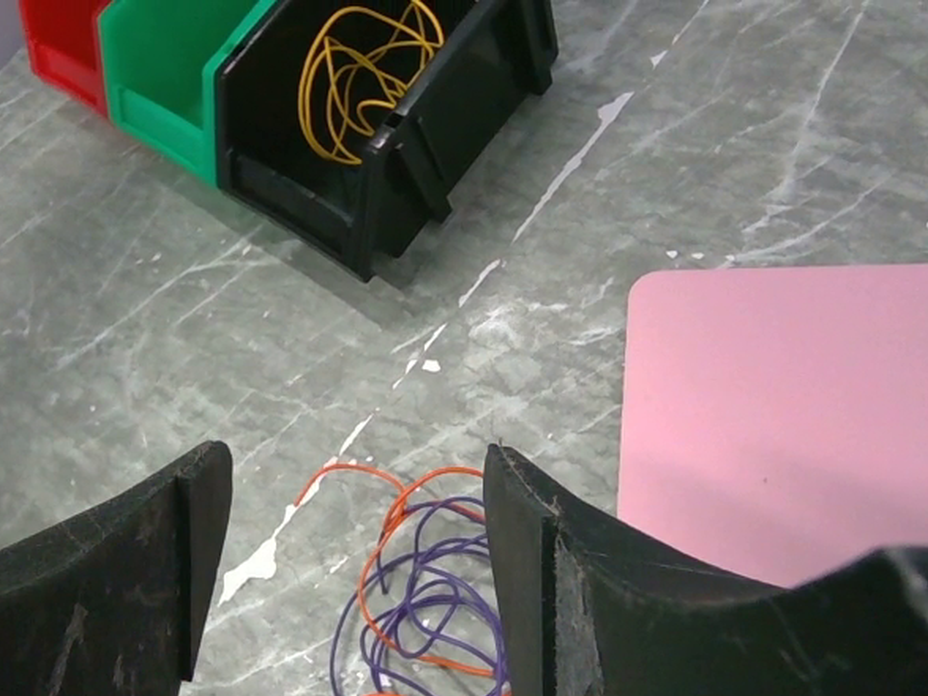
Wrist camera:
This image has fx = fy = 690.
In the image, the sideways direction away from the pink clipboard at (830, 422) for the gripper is left.
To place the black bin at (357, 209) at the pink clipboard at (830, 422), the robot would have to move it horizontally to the right in the image.
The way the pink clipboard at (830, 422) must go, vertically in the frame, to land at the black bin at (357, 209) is up.
